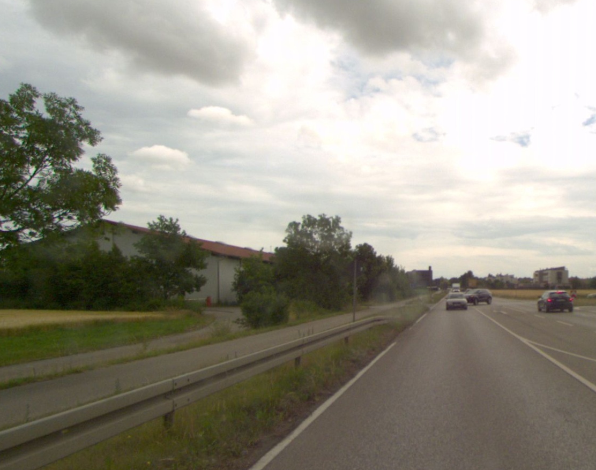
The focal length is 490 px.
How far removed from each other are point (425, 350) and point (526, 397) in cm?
652

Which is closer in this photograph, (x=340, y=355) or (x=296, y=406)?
(x=296, y=406)

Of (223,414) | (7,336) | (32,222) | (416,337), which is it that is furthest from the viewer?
(7,336)

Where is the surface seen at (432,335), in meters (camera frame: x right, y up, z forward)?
(4.97, -3.66, 17.36)

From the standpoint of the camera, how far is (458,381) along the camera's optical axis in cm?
827

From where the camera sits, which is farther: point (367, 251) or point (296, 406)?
point (367, 251)

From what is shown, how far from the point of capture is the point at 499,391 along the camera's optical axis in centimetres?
706

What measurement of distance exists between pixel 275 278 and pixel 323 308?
909 inches

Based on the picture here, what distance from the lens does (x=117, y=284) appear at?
50.6m

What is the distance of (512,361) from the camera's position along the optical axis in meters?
9.99

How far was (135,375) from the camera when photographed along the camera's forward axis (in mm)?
12503

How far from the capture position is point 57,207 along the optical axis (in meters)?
11.0

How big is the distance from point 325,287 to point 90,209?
3187 cm

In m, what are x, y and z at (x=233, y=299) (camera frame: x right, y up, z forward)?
(-7.12, -8.24, 66.09)

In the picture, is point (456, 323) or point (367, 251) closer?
point (456, 323)

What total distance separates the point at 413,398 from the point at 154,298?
42.5m

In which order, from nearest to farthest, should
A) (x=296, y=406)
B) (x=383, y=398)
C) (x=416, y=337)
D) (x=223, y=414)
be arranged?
(x=223, y=414), (x=296, y=406), (x=383, y=398), (x=416, y=337)

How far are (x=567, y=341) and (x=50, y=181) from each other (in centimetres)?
1325

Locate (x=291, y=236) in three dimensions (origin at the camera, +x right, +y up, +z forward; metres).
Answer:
(-0.04, -0.14, 44.10)

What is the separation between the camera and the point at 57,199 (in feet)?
36.2

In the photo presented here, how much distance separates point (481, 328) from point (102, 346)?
648 inches

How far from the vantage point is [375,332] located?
16.4 meters

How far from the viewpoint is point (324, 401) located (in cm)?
736
